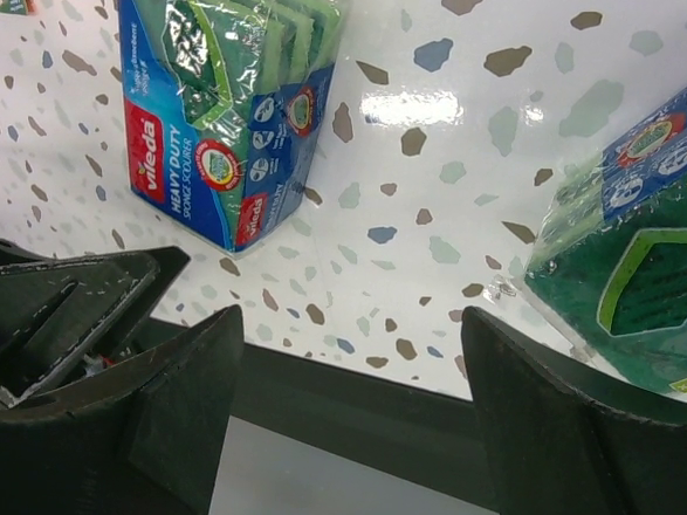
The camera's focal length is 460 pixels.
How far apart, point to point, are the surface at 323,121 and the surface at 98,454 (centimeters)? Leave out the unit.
21

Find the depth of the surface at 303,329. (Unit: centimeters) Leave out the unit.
35

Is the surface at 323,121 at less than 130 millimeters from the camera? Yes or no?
No

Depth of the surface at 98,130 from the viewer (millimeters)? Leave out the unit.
341

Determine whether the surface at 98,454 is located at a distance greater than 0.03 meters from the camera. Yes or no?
Yes

